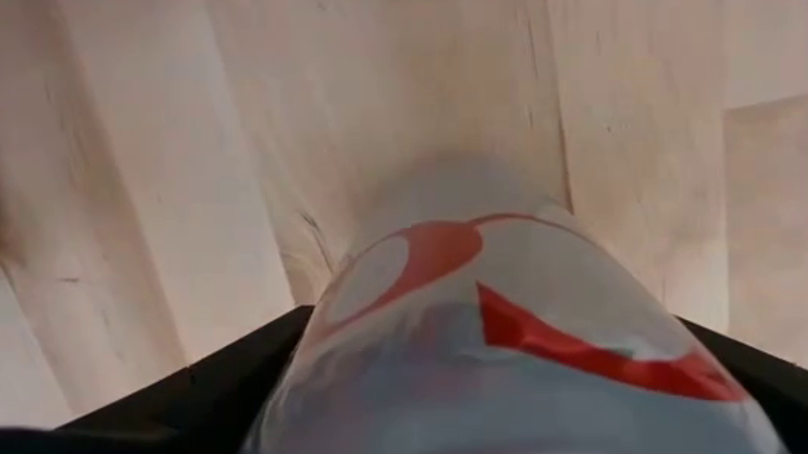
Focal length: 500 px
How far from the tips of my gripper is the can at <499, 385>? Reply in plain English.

Approximately 2.1 inches.

